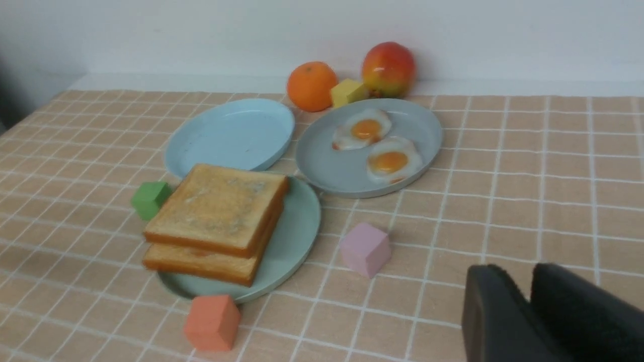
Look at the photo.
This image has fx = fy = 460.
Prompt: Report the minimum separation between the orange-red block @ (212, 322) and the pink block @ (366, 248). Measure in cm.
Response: 10.9

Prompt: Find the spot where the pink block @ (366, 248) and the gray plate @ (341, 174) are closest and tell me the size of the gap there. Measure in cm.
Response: 6.4

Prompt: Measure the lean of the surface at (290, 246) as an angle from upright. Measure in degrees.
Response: 86

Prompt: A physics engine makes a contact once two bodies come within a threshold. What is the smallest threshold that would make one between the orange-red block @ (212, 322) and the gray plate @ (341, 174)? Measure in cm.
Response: 16.7

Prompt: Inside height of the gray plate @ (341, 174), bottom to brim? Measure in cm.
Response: 1.7

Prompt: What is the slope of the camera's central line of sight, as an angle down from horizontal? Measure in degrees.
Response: 41

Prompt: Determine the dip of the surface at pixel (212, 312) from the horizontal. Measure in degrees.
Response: 2

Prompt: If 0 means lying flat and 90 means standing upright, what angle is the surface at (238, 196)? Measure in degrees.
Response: 9

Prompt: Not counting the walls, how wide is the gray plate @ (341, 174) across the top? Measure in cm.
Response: 17.2

